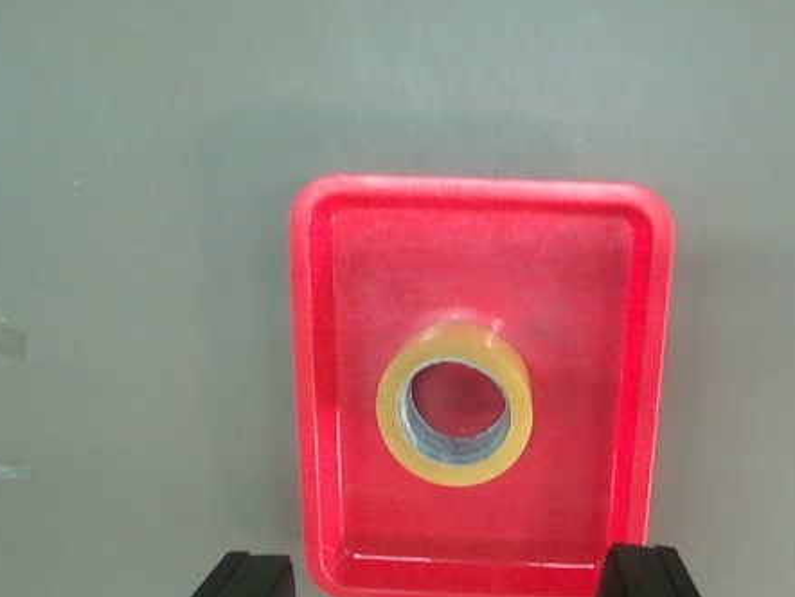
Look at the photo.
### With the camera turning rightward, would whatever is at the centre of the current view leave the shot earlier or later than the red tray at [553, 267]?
Earlier.

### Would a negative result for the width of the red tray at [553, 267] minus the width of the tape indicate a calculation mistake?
Yes.

